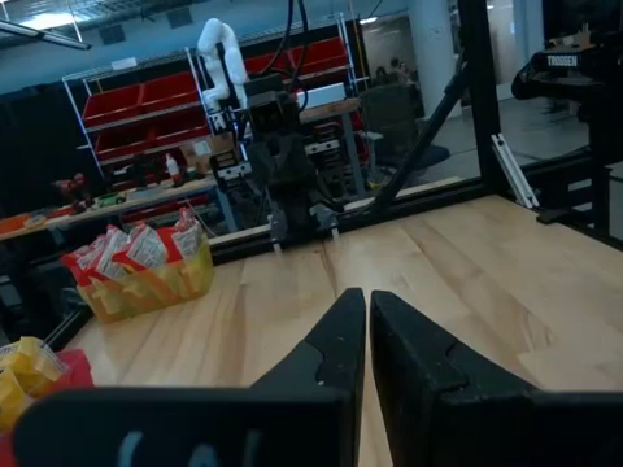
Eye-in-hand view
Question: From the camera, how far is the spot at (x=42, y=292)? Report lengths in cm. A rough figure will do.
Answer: 299

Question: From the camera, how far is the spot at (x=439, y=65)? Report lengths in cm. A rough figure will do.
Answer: 477

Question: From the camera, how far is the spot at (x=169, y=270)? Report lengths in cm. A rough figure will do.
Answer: 63

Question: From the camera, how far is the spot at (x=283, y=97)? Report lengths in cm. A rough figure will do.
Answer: 58

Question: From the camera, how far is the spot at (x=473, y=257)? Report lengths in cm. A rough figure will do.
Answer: 55

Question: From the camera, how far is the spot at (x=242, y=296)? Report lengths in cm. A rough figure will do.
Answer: 62

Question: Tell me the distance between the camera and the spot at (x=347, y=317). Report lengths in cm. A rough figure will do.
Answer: 9

